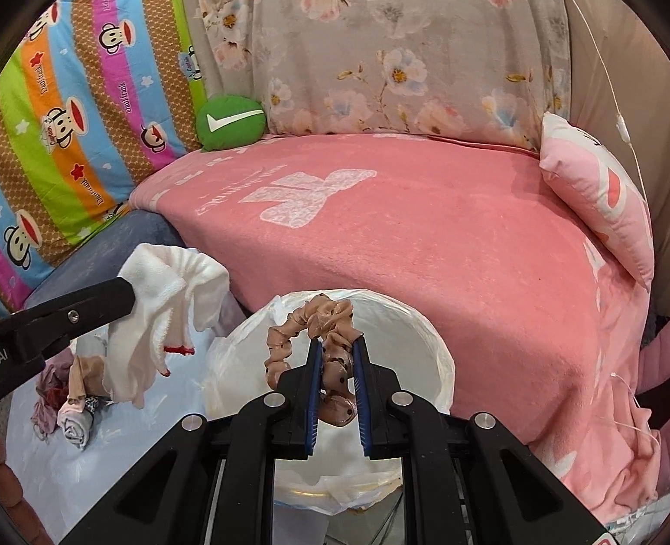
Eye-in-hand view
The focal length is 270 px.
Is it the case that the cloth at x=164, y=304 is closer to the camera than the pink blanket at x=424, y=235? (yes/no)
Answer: Yes
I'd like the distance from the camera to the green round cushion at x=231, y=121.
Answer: Around 106.2cm
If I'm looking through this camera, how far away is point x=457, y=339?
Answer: Around 28.5cm
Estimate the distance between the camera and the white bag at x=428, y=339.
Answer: Around 27.1cm
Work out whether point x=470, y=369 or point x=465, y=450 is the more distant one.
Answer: Point x=470, y=369
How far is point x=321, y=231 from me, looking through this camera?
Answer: Around 41.2cm
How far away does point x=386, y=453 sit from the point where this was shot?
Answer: Around 6.4cm
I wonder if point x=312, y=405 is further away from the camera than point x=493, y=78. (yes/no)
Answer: No
